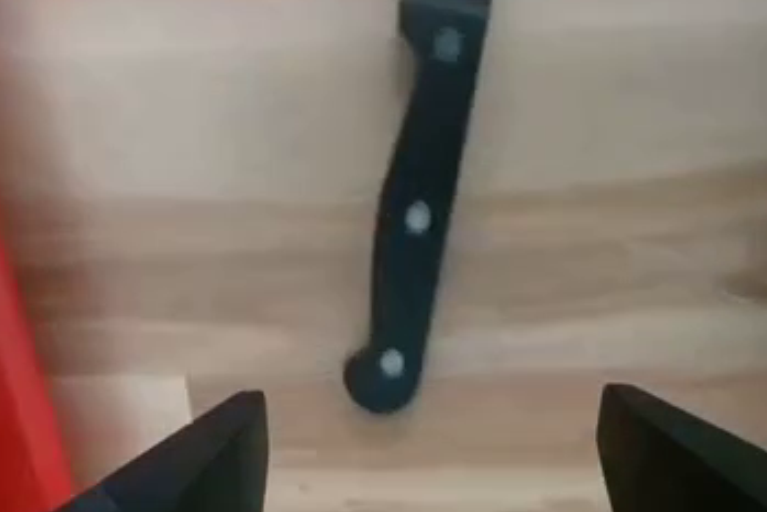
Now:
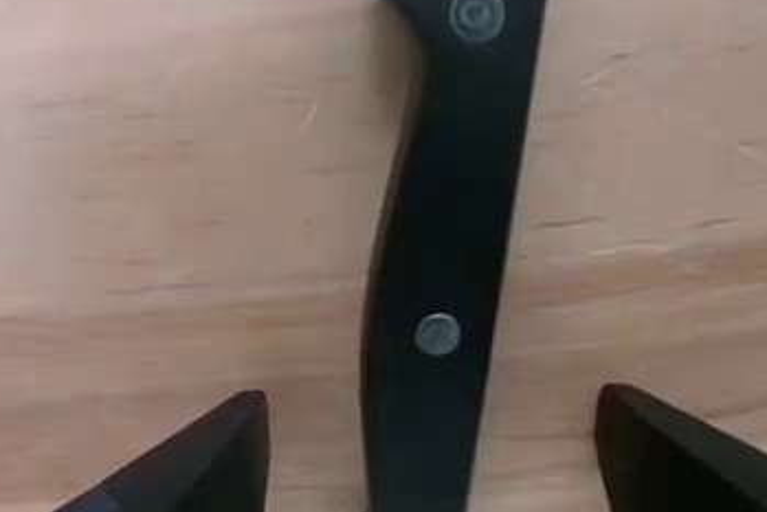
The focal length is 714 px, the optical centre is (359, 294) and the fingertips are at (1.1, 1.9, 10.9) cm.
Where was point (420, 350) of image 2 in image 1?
[408, 224]
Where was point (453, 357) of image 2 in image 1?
[426, 237]
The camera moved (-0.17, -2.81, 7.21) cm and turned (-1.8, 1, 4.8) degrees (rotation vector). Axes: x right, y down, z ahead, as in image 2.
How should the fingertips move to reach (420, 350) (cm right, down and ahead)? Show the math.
In image 1: (408, 224)
Lens distortion: small
Corrected for the turn = (408, 224) rotated by (1.8, -1, -4.8) degrees = (389, 198)
Disparity in y = 198 - 350 = -152 px
Pixels from centre = 198 - 294 = -96 px
Depth = (focal length × move down - pixels from centre × move ahead) / disparity = (714 × (-2.81) - (-96) × 7.21) / (-152) = (-2006.34 - (-692.16)) / (-152) = -1314.18 / (-152) = 8.6 cm
Right of the camera = (x - centre x) × depth / focal length = (420 - 359) × 8.6 / 714 = 0.7 cm
Down from the camera = (y - centre y) × depth / focal length = (350 - 294) × 8.6 / 714 = 0.7 cm
From the fingertips = (right, down, depth) - fingertips = (0.7, 0.7, 8.6) - (1.1, 1.9, 10.9) = (-0.4, -1.2, -2.3) cm
Between the fingers? no
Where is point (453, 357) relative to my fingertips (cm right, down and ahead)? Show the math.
In image 1: (426, 237)
Lens distortion: small
Corrected for the turn = (426, 237) rotated by (1.8, -1, -4.8) degrees = (408, 210)
Disparity in y = 210 - 357 = -147 px
Pixels from centre = 210 - 294 = -84 px
Depth = (focal length × move down - pixels from centre × move ahead) / disparity = (714 × (-2.81) - (-84) × 7.21) / (-147) = (-2006.34 - (-605.64)) / (-147) = -1400.7 / (-147) = 9.5 cm
Right of the camera = (x - centre x) × depth / focal length = (453 - 359) × 9.5 / 714 = 1.3 cm
Down from the camera = (y - centre y) × depth / focal length = (357 - 294) × 9.5 / 714 = 0.8 cm
From the fingertips = (right, down, depth) - fingertips = (1.3, 0.8, 9.5) - (1.1, 1.9, 10.9) = (0.2, -1.1, -1.4) cm
Between the fingers? maybe
